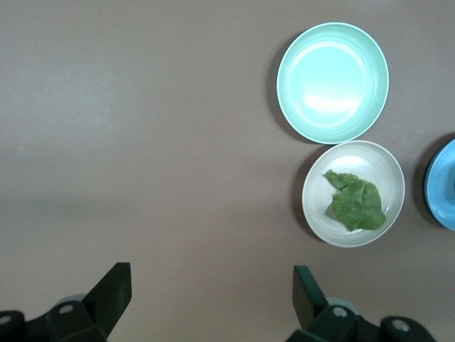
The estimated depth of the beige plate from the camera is 20.1 in.
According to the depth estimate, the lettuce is 19.7 in from the camera.
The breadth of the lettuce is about 3.7 in.
